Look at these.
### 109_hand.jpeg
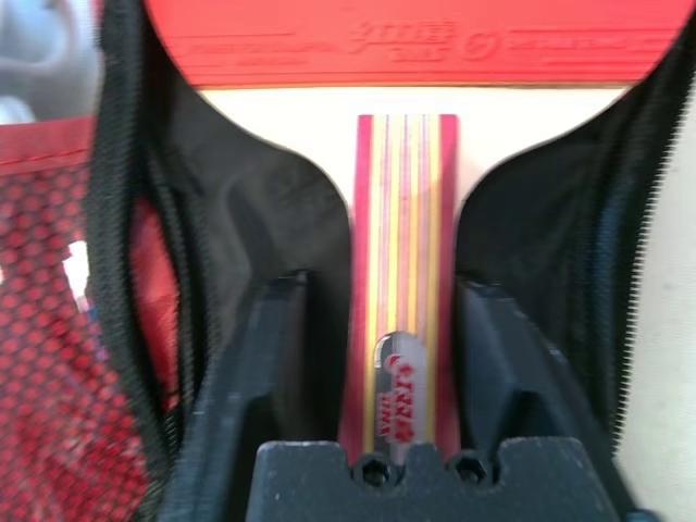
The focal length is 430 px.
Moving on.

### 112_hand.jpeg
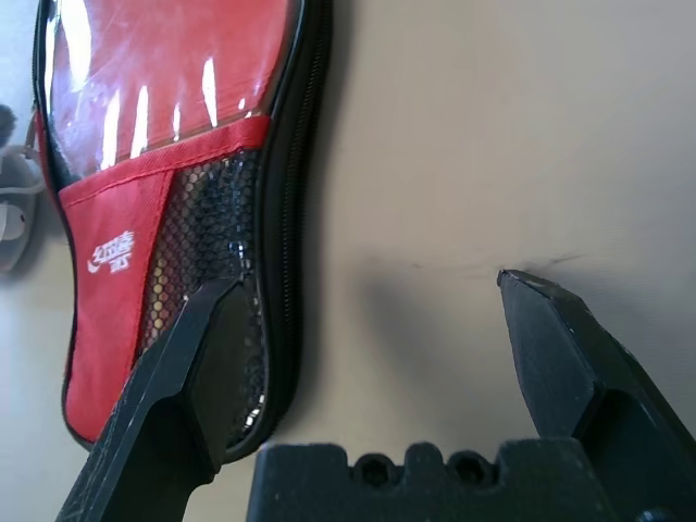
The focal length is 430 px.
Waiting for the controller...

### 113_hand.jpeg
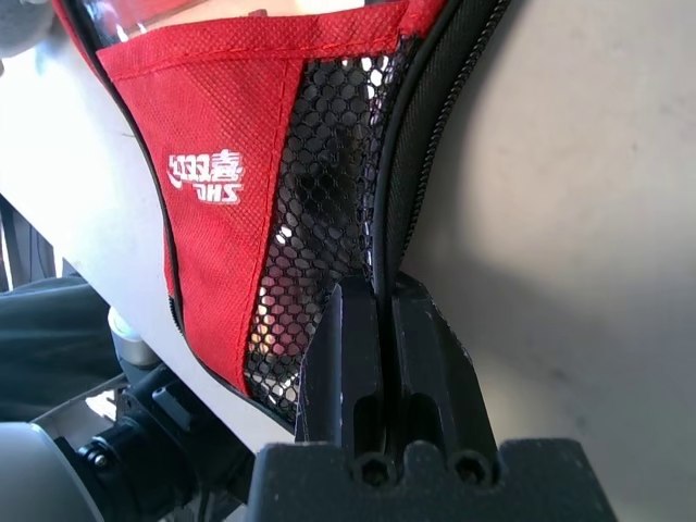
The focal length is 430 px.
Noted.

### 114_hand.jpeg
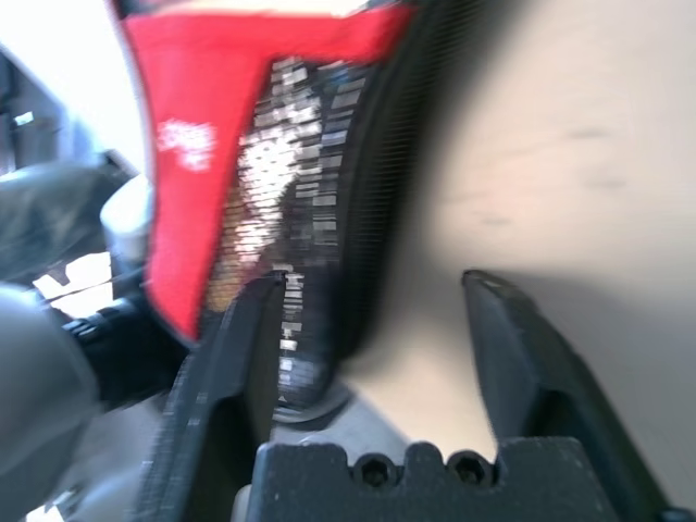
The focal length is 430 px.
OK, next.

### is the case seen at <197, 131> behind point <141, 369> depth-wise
no

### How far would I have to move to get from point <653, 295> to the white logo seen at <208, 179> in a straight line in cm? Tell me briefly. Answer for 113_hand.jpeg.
I'd say 12.6cm.

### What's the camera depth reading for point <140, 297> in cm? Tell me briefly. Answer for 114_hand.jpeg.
It's about 35.9cm away.

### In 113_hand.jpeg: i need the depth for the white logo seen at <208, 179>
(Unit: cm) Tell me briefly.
Close to 13.9cm.

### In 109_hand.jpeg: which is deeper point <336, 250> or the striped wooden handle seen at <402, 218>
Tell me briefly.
Point <336, 250>.

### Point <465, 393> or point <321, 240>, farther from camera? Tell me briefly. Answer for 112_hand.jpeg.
Point <321, 240>, by depth.

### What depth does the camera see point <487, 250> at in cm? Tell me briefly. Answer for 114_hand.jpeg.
The depth is 12.9cm.

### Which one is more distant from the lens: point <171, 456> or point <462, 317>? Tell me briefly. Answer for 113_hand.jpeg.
Point <171, 456> is more distant.

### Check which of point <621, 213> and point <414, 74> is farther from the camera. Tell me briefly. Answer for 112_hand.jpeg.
I'd go with point <414, 74>.

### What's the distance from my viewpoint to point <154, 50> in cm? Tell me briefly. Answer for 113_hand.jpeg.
It's about 13.7cm away.

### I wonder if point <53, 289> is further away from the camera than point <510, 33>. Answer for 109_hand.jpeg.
yes

